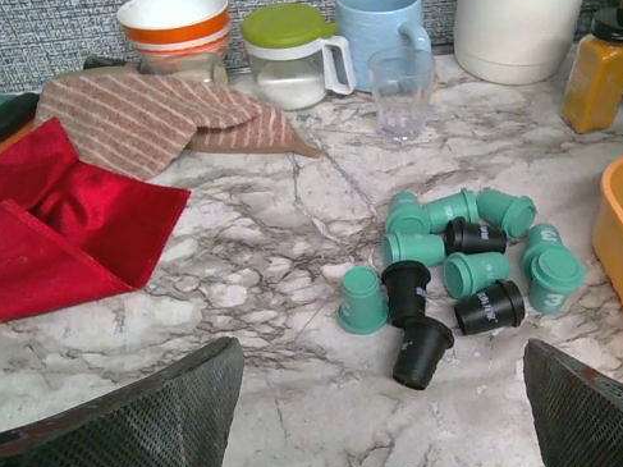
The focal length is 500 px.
- To centre the small amber bottle at column 607, row 53 in view, should the wrist camera pan right or left? Answer in JSON.
- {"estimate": "right"}
- If someone wants the gripper to touch the small amber bottle at column 607, row 53, which way, left or right, should they move it in the camera's view? Answer in JSON.
- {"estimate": "right"}
